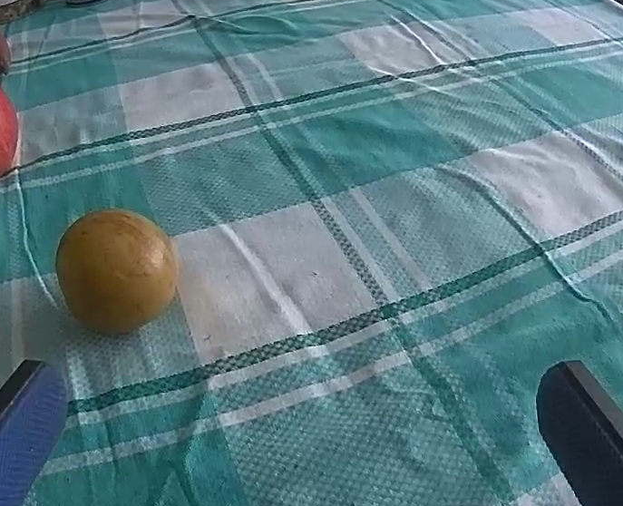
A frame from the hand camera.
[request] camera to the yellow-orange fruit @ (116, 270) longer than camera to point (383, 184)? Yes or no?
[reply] no
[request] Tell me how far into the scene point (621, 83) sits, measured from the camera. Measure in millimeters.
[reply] 371 mm
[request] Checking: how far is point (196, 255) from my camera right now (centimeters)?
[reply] 25.1 cm
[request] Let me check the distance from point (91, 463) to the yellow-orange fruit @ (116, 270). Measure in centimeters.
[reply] 7.1 cm
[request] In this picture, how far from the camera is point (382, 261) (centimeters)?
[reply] 24.8 cm
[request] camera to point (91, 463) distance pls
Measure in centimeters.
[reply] 17.7 cm
